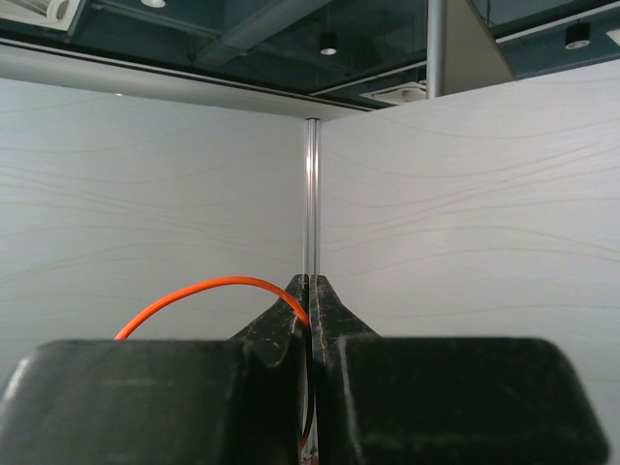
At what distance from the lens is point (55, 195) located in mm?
757

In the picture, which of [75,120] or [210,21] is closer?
[75,120]

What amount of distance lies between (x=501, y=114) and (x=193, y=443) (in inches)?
28.12

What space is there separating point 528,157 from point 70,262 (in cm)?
87.8

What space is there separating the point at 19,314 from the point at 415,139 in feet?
2.805

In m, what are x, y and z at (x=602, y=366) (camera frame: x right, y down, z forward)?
(0.420, 0.190, 0.545)

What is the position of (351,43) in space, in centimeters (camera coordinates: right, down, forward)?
(42.9, -213.2, 418.6)

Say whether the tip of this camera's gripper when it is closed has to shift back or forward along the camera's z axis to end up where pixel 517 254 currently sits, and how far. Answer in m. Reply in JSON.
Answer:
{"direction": "forward", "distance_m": 0.481}

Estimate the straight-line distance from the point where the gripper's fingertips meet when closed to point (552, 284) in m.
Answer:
0.586

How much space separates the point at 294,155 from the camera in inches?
40.03

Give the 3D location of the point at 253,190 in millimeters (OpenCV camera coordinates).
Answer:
(-151, -115, 971)

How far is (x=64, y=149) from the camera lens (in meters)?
0.758

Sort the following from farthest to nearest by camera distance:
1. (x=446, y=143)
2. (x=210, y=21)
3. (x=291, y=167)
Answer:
(x=210, y=21) → (x=291, y=167) → (x=446, y=143)

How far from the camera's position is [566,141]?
0.556 meters

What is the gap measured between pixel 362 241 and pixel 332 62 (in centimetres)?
419.0

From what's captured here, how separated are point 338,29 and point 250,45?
0.936 meters

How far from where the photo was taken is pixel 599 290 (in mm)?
541

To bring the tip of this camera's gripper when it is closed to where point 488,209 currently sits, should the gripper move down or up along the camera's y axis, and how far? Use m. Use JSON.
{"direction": "up", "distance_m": 0.063}

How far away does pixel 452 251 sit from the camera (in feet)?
2.386

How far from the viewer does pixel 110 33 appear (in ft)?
12.337

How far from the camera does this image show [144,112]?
2.706ft

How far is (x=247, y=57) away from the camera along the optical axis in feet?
14.589

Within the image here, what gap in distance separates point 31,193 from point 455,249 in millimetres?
831

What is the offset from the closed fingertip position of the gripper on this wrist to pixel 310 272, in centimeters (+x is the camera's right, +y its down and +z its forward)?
(0.0, 8.6, 91.4)

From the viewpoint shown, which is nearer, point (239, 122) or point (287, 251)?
point (239, 122)

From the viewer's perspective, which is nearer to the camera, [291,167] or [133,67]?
[291,167]

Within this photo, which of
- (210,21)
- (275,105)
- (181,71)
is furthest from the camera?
(275,105)
